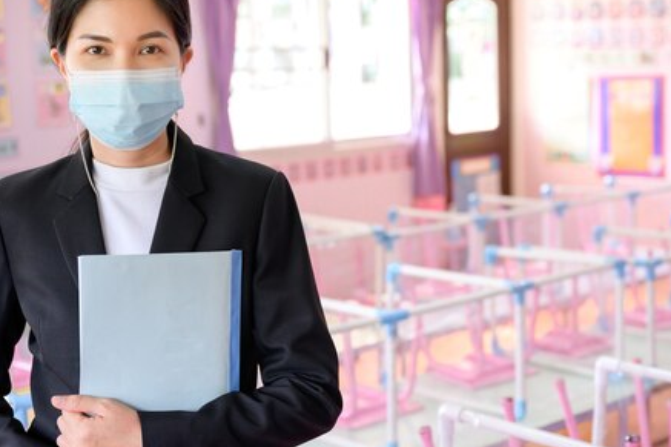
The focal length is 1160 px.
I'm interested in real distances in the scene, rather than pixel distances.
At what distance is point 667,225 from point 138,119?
6.85 metres

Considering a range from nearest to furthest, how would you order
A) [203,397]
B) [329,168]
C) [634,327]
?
[203,397]
[634,327]
[329,168]

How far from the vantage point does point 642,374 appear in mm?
2862

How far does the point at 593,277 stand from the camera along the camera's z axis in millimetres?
4821

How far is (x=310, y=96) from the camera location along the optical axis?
7.13m

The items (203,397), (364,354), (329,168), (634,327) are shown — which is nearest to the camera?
(203,397)

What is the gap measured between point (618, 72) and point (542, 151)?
833mm

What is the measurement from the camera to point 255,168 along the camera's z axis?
4.11ft

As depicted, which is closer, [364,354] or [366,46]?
[364,354]

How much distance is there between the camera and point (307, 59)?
23.2 feet

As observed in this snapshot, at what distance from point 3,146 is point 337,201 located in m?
2.25

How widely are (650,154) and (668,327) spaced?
3.05 metres

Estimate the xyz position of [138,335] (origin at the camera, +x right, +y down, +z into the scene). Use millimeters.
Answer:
(-194, 111, 1147)

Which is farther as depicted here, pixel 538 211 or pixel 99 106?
pixel 538 211

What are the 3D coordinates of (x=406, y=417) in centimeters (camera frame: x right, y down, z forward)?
(24, 66, 396)

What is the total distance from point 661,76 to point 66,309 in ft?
23.1

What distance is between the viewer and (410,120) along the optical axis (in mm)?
7722

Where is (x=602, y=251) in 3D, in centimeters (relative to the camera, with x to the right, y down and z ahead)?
(134, 14, 579)

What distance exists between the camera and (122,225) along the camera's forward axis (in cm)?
123

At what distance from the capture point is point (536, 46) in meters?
8.34

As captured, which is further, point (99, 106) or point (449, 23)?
point (449, 23)

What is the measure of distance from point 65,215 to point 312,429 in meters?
0.34

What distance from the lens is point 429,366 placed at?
438cm
